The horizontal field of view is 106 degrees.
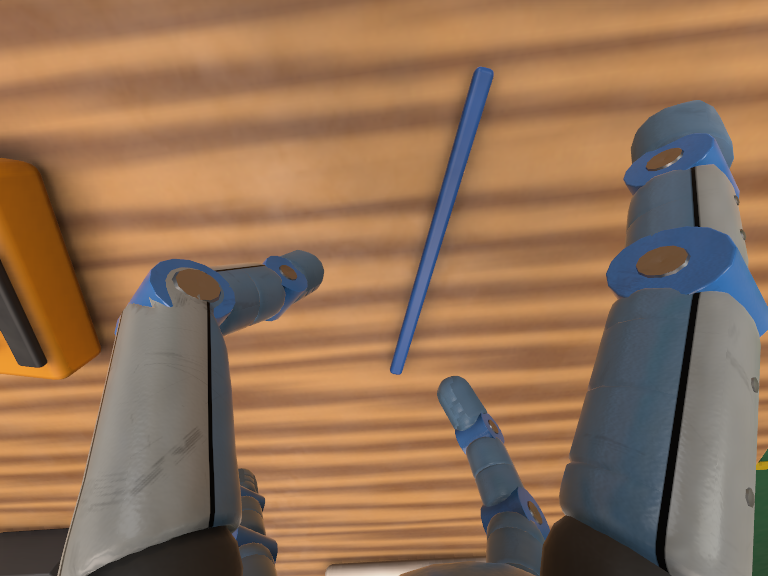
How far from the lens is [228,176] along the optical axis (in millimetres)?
219

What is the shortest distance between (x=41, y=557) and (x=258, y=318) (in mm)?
672

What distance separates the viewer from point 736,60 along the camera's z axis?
0.613 feet

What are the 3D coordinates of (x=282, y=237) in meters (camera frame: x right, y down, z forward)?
(-0.084, -0.042, 0.240)

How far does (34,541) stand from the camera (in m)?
0.43

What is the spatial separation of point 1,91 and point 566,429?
1.905 ft

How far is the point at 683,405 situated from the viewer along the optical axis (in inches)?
1.49

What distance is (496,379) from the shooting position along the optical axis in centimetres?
30.8

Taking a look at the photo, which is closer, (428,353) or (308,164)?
(308,164)

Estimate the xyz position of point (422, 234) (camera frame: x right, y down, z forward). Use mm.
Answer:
(32, -44, 238)

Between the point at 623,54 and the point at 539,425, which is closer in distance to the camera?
the point at 623,54

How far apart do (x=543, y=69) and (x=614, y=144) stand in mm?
76

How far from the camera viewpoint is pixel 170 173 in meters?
0.22

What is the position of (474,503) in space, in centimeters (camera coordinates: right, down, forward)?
(12.9, 30.6, 41.1)

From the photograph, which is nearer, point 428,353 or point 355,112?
point 355,112

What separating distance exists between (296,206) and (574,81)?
0.21 m

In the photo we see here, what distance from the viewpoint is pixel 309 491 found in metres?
0.40

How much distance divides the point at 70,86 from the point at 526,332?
1.318 feet

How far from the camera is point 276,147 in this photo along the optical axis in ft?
0.69

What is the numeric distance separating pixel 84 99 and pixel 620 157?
1.247 ft

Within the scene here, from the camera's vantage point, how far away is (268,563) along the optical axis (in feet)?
0.32
